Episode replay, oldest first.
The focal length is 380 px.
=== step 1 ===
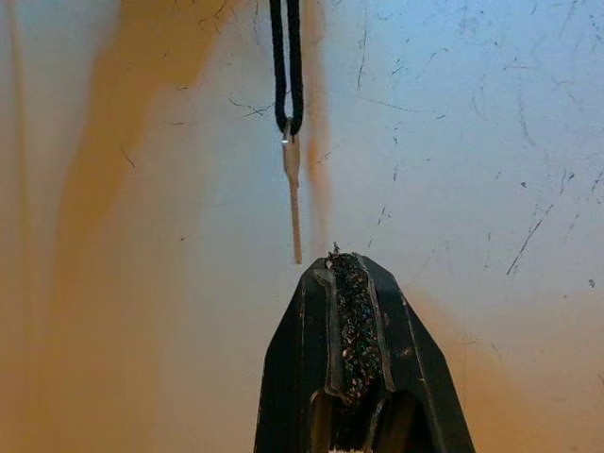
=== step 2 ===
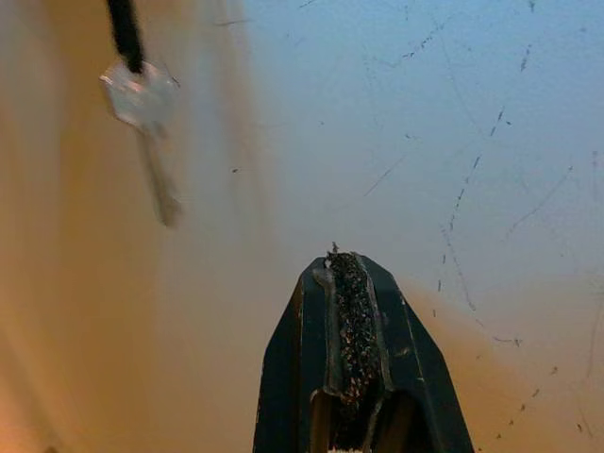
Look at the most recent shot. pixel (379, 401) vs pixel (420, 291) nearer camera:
pixel (379, 401)
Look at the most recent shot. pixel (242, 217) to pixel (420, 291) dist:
0.07 m
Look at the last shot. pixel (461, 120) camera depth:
0.10 m
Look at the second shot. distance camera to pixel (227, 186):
0.15 m
